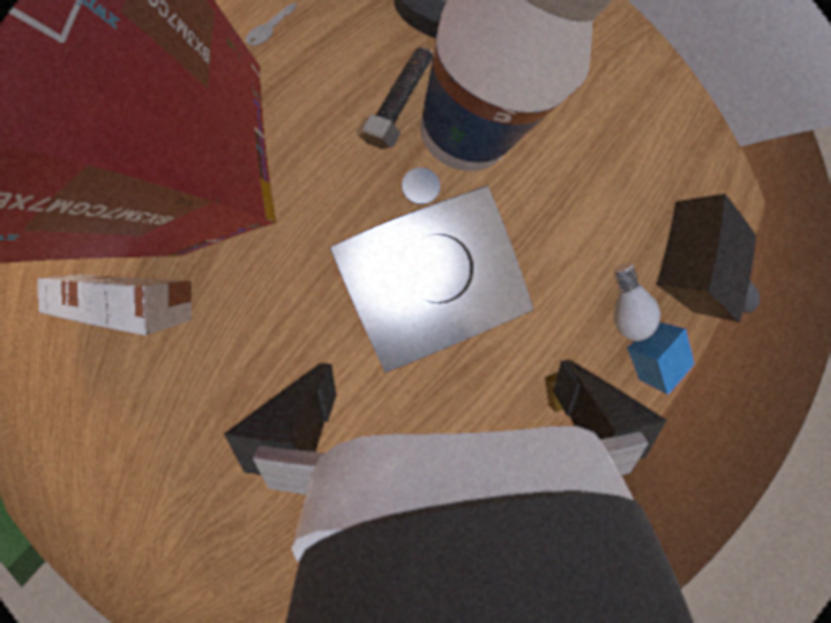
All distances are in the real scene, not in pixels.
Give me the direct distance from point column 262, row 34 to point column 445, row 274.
7.8 inches

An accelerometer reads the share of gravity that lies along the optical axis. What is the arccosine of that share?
9 deg

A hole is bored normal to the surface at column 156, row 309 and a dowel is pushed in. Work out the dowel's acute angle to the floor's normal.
90 deg

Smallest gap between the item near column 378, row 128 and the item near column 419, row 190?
0.6 inches

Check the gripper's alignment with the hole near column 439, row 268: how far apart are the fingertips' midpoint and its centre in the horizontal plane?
1.7 inches

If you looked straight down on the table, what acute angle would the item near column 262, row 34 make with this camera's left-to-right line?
60 deg

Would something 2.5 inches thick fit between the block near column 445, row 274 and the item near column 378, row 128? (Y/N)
N

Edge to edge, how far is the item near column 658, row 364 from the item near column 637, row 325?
0.4 inches

